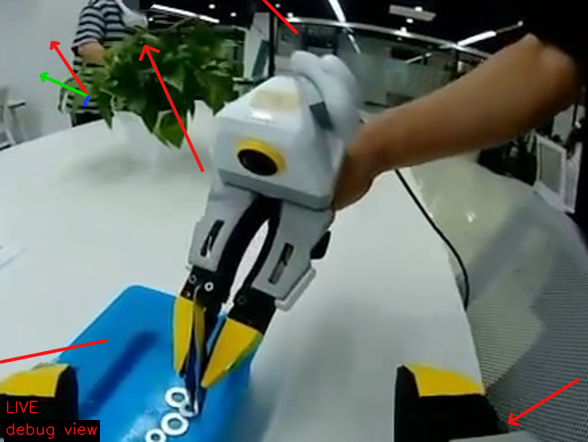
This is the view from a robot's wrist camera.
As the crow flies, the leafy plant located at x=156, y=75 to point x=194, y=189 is 23.9 centimetres.
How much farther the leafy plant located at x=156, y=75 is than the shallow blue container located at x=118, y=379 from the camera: 33.9 centimetres.
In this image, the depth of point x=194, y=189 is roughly 60.8 centimetres.
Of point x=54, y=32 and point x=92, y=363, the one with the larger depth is point x=54, y=32.
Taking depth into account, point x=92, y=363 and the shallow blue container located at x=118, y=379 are 2.8 centimetres apart.
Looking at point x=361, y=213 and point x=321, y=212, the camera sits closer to point x=321, y=212.
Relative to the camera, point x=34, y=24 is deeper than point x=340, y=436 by 168.9 centimetres.
